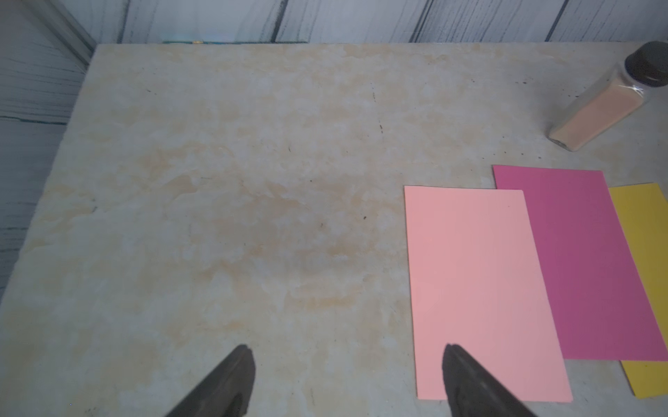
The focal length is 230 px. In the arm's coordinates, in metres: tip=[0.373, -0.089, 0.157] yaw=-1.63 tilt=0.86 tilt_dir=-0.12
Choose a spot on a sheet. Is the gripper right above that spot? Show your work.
Sheet: pixel (478, 296)
Going straight down, the gripper lands at: (334, 336)
Gap right in the image ≈ 0.151 m
Gap up in the image ≈ 0.034 m
Image right, in the arm's axes = (cos(yaw), sin(yaw)) = (cos(-1.63), sin(-1.63)) = (-0.059, -0.998)
Image up, in the arm's axes = (-sin(yaw), cos(yaw)) = (0.998, -0.059)
Move = gap right × image right + gap up × image up = 0.151 × (-0.059, -0.998) + 0.034 × (0.998, -0.059) = (0.025, -0.153) m
New position = tip + move = (0.373, -0.089) + (0.025, -0.153) = (0.398, -0.242) m
Length of the move = √(0.025² + (-0.153)²) = 0.155 m
Lined up (within 0.02 m)? 0.155 ≥ 0.02, so no
